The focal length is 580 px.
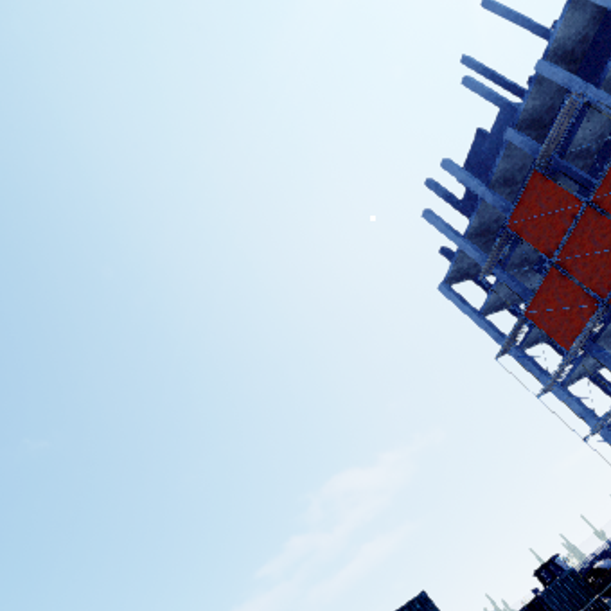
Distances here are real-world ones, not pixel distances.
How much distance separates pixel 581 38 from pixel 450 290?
57.4 feet

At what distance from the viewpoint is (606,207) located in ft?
103

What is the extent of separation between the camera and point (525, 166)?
41160mm

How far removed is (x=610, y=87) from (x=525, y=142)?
5.23 m

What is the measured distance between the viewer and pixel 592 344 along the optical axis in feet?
116

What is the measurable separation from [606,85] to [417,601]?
29.2 m

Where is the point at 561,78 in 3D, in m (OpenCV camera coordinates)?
(14.75, -12.50, 34.45)

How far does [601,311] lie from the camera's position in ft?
106

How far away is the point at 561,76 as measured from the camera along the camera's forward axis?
3443cm

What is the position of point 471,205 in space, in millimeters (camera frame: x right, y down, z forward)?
(13273, -7351, 46301)

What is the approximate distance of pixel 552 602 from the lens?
71.2 ft

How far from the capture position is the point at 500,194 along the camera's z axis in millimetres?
41570

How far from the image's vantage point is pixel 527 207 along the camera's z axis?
35.3 meters

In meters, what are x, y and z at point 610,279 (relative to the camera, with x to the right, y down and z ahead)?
(17.06, -1.20, 31.70)

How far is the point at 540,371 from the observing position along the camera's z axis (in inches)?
1523
